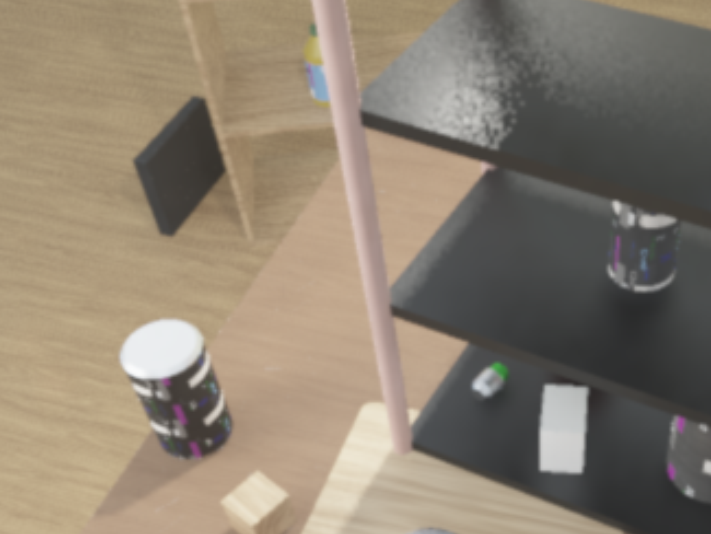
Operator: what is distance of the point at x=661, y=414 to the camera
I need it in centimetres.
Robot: 85.9 cm
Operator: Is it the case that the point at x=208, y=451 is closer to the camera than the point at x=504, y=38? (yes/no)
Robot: no
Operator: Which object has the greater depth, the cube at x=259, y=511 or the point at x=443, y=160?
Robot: the point at x=443, y=160
